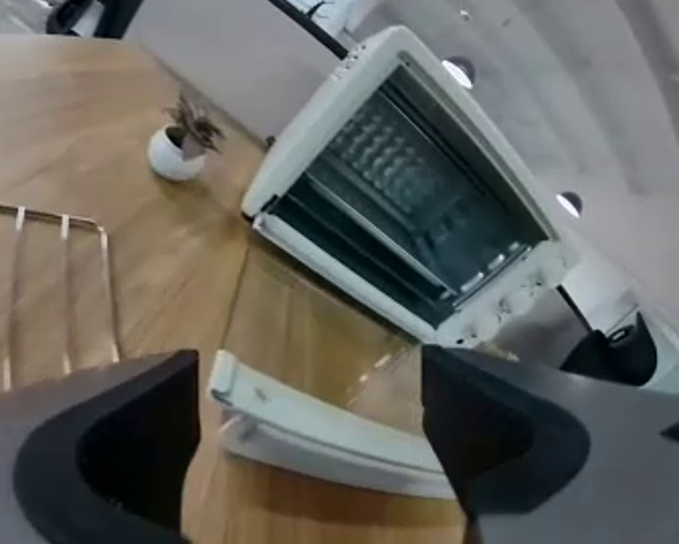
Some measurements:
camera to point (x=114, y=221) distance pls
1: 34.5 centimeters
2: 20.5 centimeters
2
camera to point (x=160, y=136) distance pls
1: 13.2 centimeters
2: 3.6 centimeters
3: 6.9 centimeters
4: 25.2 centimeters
4
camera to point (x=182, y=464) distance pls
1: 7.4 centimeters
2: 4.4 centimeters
1
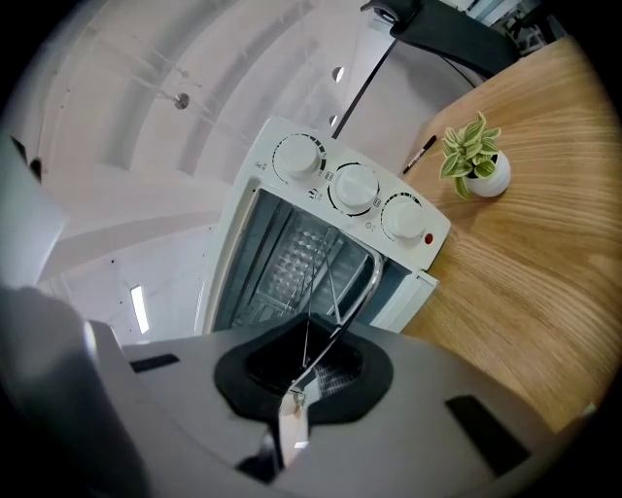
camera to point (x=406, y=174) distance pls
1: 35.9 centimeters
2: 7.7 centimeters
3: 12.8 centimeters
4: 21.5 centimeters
1
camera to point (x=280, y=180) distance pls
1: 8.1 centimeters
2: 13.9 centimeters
2
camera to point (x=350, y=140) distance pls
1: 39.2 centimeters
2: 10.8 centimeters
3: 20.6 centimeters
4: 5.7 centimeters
1
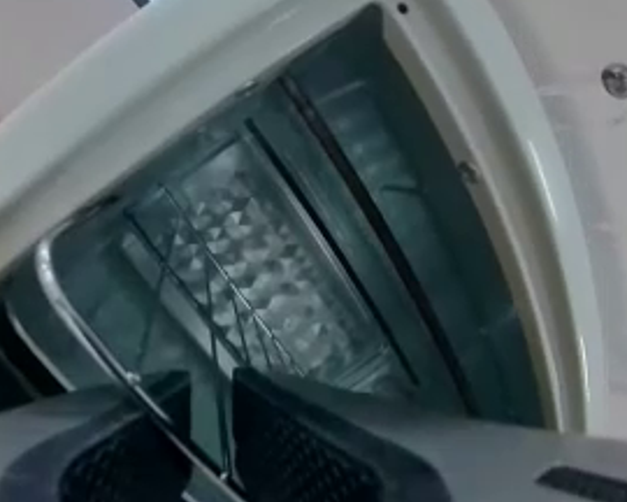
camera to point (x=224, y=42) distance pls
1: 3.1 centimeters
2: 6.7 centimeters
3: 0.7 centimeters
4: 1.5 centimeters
2
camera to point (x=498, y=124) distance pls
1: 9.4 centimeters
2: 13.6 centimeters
1
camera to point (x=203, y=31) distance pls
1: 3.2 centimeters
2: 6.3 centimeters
2
